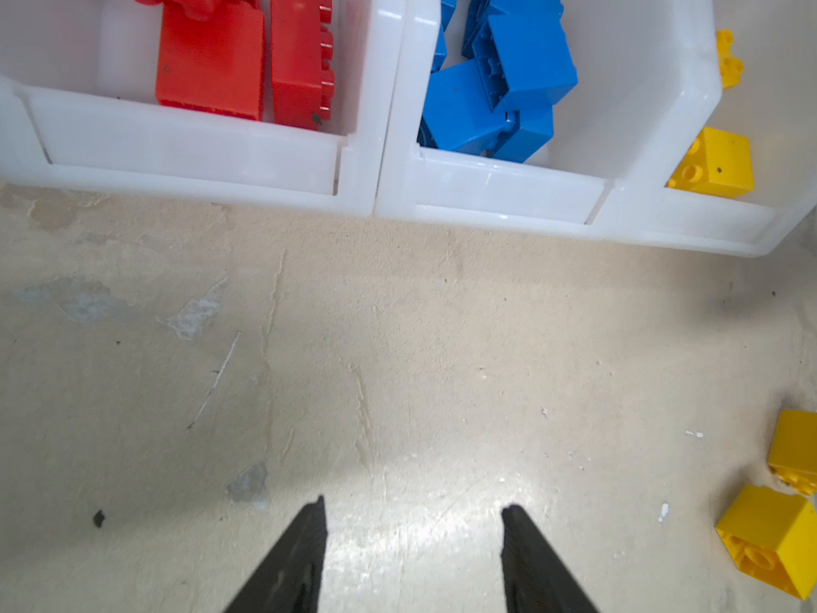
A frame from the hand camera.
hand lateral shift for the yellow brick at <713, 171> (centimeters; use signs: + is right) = 17
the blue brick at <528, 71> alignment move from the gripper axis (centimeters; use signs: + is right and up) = 5, 10
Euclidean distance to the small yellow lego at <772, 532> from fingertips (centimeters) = 24
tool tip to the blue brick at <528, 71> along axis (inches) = 5
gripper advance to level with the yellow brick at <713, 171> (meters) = 0.16
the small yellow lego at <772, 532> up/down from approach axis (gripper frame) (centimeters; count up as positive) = -11
